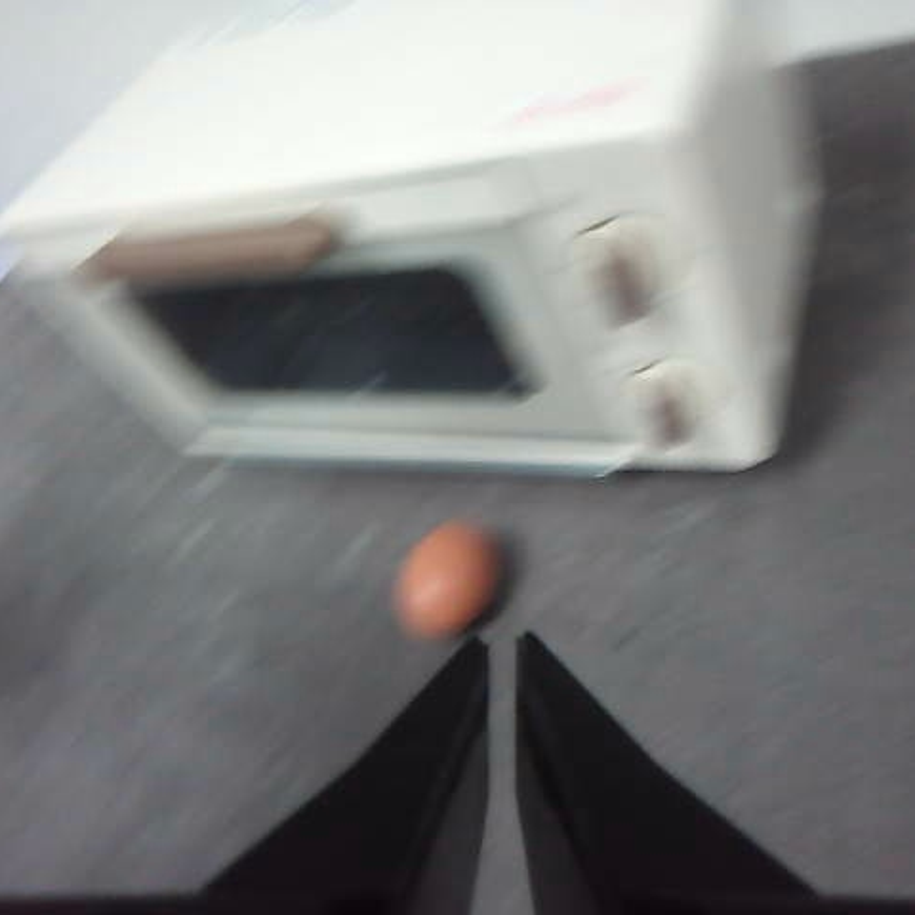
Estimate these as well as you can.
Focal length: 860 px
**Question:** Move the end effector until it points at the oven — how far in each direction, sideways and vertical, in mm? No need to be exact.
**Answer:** Left 24mm, up 6mm.

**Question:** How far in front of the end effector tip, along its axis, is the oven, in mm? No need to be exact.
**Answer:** 271mm.

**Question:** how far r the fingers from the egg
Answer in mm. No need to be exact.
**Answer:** 280mm.

